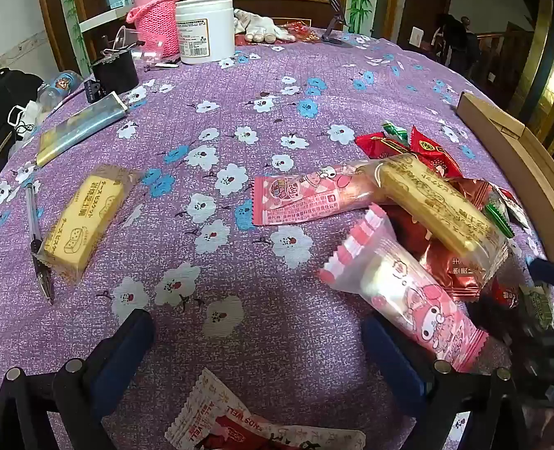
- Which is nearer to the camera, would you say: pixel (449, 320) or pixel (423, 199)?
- Pixel (449, 320)
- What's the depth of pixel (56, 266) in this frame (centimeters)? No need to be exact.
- About 11 cm
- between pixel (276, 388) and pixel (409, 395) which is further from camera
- Pixel (276, 388)
